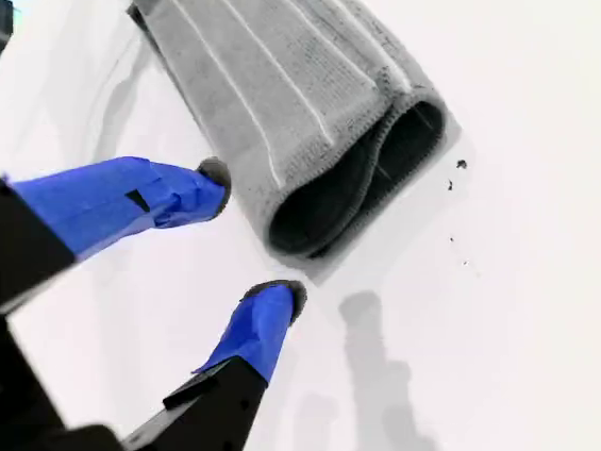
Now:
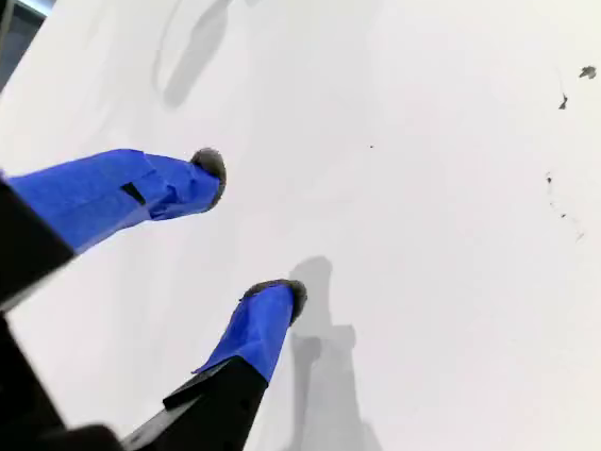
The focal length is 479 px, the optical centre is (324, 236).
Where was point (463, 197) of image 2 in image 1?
[397, 257]
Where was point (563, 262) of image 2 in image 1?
[469, 294]
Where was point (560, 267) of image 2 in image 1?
[468, 298]
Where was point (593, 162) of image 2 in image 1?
[476, 224]
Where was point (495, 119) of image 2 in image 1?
[409, 200]
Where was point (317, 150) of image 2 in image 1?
hidden
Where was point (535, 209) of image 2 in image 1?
[446, 260]
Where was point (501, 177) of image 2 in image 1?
[420, 240]
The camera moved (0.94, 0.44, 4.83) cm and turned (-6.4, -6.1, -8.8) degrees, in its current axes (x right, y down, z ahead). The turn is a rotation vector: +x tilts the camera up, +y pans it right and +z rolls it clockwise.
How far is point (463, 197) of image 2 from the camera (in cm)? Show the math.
In image 1: (397, 257)
Lens distortion: small
Without the rotation = (397, 257) rotated by (6.4, 6.1, 8.8) degrees = (450, 219)
Parallax in y = 219 - 197 = 22 px
Pixels from centre = 219 - 236 = -17 px
Depth = (focal length * move down - pixels from centre * move ahead) / parallax = (479 * 0.44 - (-17) * 4.83) / 22 = (210.76 - (-82.11)) / 22 = 292.87 / 22 = 13.3 cm
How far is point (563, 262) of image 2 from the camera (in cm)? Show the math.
In image 1: (469, 294)
Lens distortion: small
Without the rotation = (469, 294) rotated by (6.4, 6.1, 8.8) degrees = (518, 268)
Parallax in x = 518 - 563 = -45 px
Pixels from centre = 518 - 324 = 194 px
Depth = (focal length * move right - pixels from centre * move ahead) / parallax = (479 * 0.94 - 194 * 4.83) / (-45) = (450.26 - 937.02) / (-45) = -486.76 / (-45) = 10.8 cm
